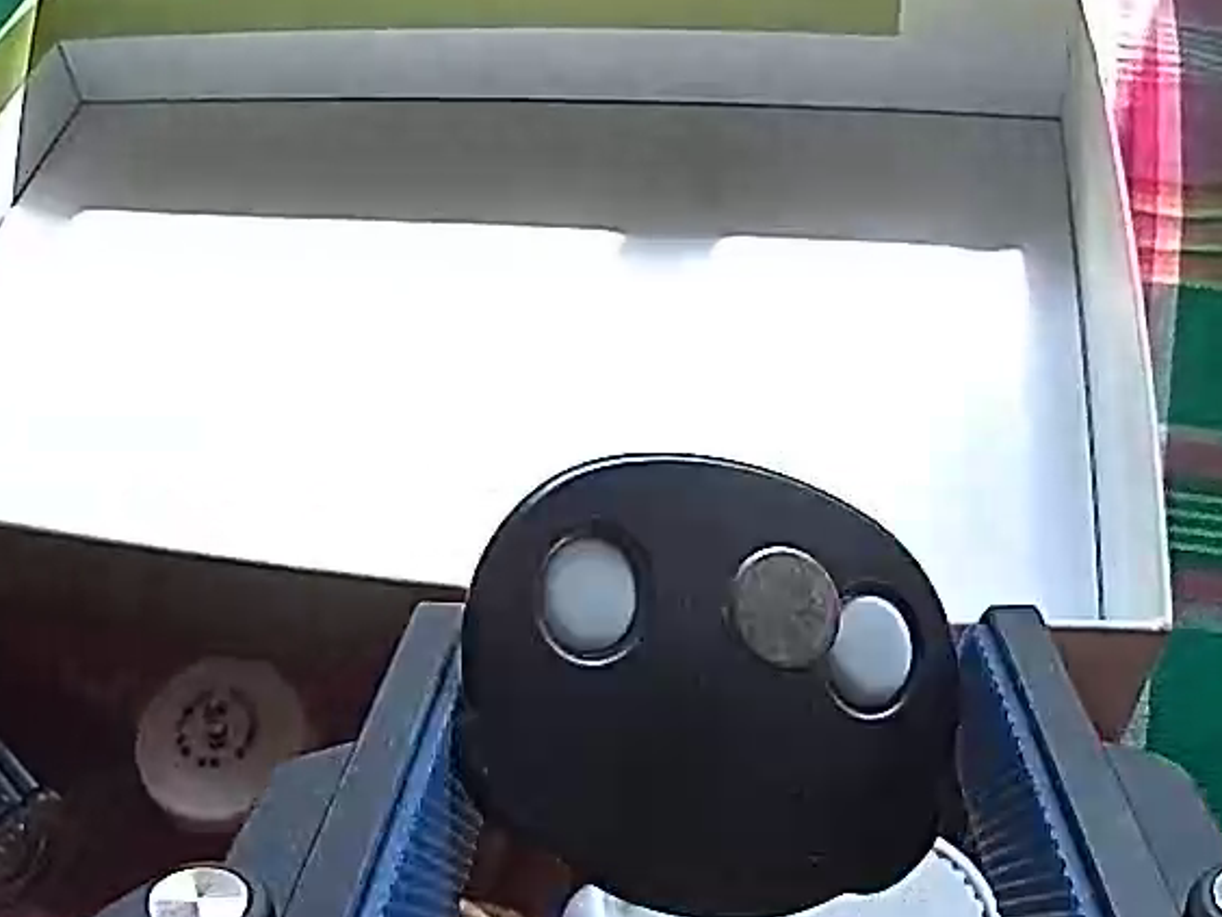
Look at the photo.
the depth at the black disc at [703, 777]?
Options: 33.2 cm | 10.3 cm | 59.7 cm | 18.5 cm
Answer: 10.3 cm
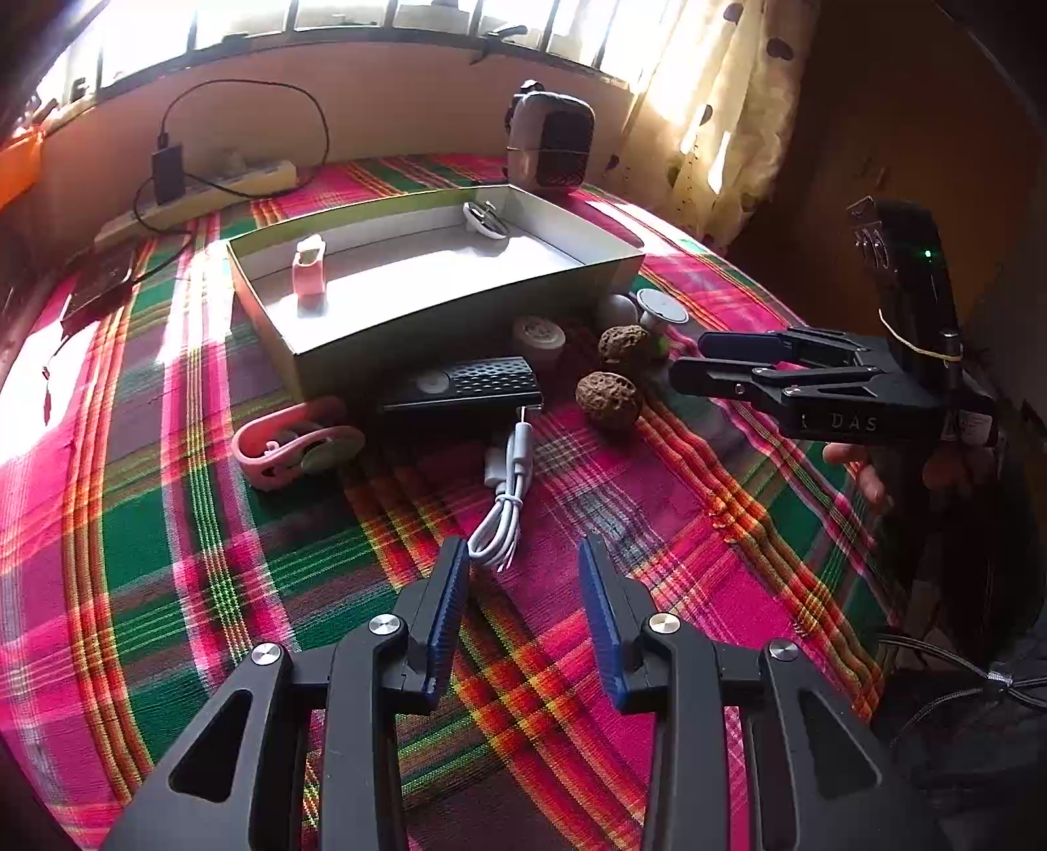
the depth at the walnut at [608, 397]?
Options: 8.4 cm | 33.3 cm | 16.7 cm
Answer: 16.7 cm
